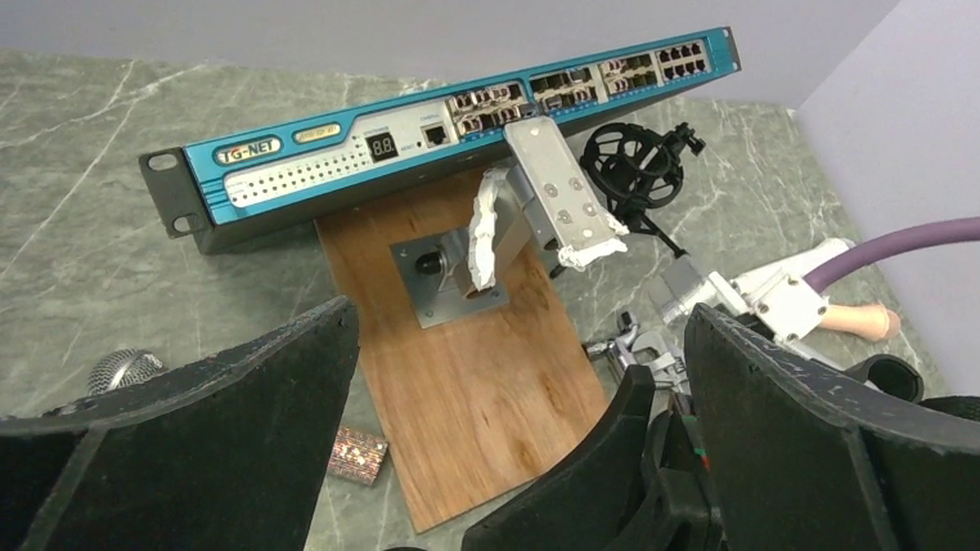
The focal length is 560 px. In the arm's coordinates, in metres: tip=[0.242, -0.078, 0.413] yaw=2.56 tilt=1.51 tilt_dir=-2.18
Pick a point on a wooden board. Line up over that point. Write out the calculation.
Wooden board: pixel (482, 382)
Where the gripper would land: (376, 528)
Error right in the image ≈ 0.078 m
Error up in the image ≈ 0.133 m
Image right, in the arm's axes = (cos(yaw), sin(yaw)) = (cos(2.56), sin(2.56)) = (-0.836, 0.549)
Image up, in the arm's axes = (-sin(yaw), cos(yaw)) = (-0.549, -0.836)
Move = error right × image right + error up × image up = 0.078 × (-0.836, 0.549) + 0.133 × (-0.549, -0.836) = (-0.138, -0.068) m
Target = tip + move = (0.242, -0.078) + (-0.138, -0.068) = (0.104, -0.146) m
Length of the move = √((-0.138)² + (-0.068)²) = 0.154 m
Lined up before moving (within 0.02 m)? 0.154 ≥ 0.02, so no
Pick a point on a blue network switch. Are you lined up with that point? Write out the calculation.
Blue network switch: pixel (255, 180)
Where the gripper would land: (376, 528)
Error right in the image ≈ -0.110 m
Error up in the image ≈ 0.124 m
Image right, in the arm's axes = (cos(yaw), sin(yaw)) = (cos(2.56), sin(2.56)) = (-0.836, 0.549)
Image up, in the arm's axes = (-sin(yaw), cos(yaw)) = (-0.549, -0.836)
Move = error right × image right + error up × image up = -0.110 × (-0.836, 0.549) + 0.124 × (-0.549, -0.836) = (0.024, -0.164) m
Target = tip + move = (0.242, -0.078) + (0.024, -0.164) = (0.266, -0.242) m
Length of the move = √(0.024² + (-0.164)²) = 0.166 m
Lined up (within 0.02 m)? 0.166 ≥ 0.02, so no
